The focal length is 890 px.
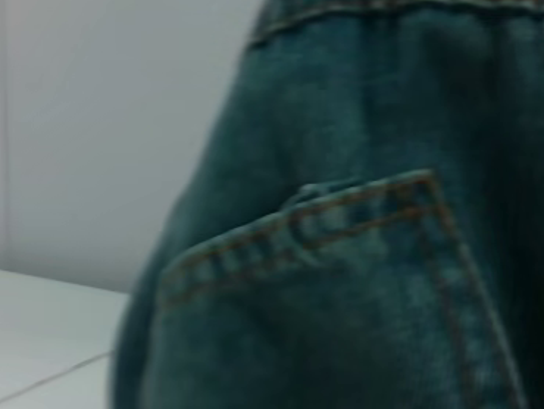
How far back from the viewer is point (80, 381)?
0.550 metres

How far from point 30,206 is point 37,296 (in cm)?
11.3

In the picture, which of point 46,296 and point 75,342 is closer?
point 75,342

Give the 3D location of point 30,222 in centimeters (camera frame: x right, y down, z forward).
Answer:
(-22.6, 1.7, 82.6)

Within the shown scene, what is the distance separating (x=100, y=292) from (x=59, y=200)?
100 millimetres

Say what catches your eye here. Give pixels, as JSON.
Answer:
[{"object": "stitched patch pocket", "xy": [325, 387]}]

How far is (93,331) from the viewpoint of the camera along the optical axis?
0.653 meters

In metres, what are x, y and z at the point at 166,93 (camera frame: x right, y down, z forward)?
(-0.088, -0.093, 0.750)

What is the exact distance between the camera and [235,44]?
0.724 meters

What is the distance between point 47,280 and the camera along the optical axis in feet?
2.632

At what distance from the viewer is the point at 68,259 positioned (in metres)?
0.818

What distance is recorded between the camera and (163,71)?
2.451 feet

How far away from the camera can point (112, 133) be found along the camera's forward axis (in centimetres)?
77.5

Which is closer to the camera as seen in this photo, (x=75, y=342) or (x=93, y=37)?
(x=75, y=342)

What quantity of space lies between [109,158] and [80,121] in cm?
4.2

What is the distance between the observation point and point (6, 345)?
0.615 meters

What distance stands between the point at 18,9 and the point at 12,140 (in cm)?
11.7
